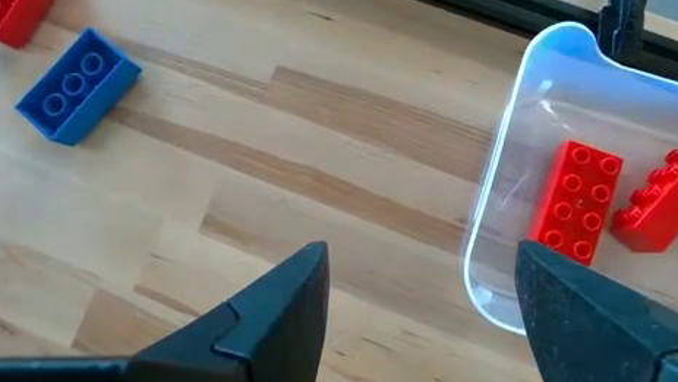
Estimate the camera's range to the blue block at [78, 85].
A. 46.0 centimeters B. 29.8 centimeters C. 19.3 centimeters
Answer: B.
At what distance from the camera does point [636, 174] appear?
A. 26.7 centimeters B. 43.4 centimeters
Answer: A.
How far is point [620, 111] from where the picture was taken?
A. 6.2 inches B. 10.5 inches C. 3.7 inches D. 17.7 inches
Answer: B.
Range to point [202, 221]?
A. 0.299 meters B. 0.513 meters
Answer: A.
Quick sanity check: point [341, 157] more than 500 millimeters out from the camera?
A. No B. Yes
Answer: A.
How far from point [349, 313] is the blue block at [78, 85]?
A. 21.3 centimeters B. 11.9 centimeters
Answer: A.
